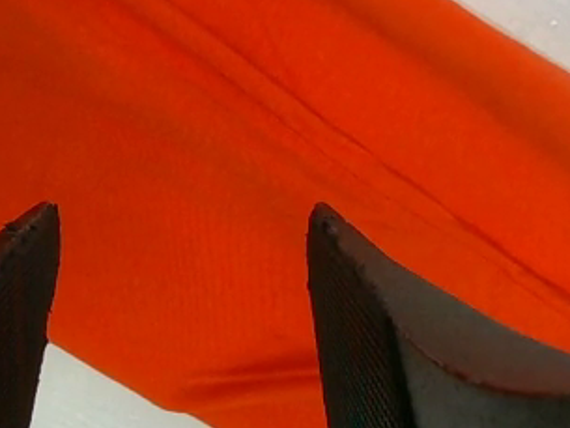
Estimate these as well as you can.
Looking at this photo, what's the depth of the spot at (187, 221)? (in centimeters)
~26.5 cm

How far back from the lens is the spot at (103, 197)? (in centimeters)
~25.7 cm

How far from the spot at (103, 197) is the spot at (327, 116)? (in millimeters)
~86 mm

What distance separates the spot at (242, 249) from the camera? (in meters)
~0.271 m

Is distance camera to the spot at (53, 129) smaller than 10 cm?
no

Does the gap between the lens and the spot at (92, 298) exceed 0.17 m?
yes

